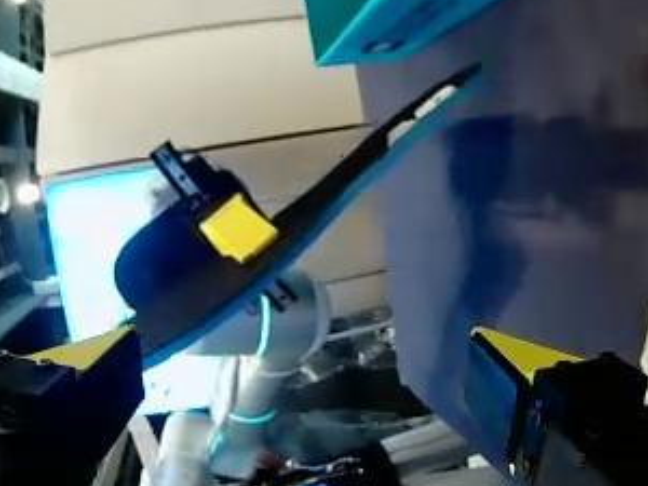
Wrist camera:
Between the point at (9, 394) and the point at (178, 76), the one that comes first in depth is the point at (9, 394).
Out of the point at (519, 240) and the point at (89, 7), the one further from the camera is the point at (89, 7).
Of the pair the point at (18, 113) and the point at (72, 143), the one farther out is the point at (18, 113).
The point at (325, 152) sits 1.98 m from the camera.
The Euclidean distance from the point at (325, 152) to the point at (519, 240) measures 1.56 m.
